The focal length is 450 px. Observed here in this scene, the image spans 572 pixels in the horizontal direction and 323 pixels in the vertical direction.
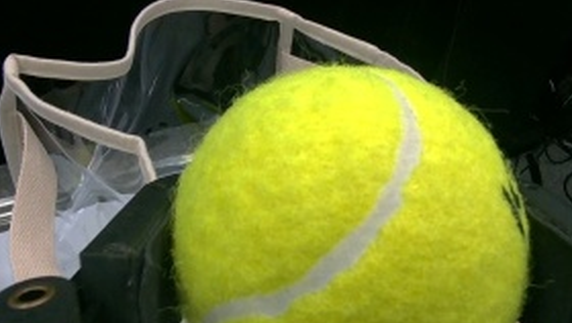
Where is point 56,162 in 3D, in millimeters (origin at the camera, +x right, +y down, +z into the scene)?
(-141, 1, 276)

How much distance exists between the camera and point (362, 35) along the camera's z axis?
1290 millimetres

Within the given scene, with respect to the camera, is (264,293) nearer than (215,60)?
Yes

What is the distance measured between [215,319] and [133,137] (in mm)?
165

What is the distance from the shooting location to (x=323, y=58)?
0.321 meters

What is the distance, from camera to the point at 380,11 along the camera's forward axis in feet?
4.099

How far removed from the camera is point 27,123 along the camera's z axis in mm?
264

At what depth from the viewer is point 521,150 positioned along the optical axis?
157.2 cm

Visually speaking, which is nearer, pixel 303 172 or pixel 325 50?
pixel 303 172

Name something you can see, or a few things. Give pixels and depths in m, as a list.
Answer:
- yellow tennis ball (350, 238): 0.061 m

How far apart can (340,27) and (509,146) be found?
2.571 ft

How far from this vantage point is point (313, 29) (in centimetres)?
31.0

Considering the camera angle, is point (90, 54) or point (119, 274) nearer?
point (119, 274)

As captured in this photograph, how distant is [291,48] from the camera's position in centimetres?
33.2

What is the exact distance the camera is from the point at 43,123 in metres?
0.251

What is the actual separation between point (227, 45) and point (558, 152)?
5.496 ft

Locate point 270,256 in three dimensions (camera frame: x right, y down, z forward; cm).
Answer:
(-0.2, 1.4, 6.4)

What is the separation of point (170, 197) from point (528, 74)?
63.91 inches
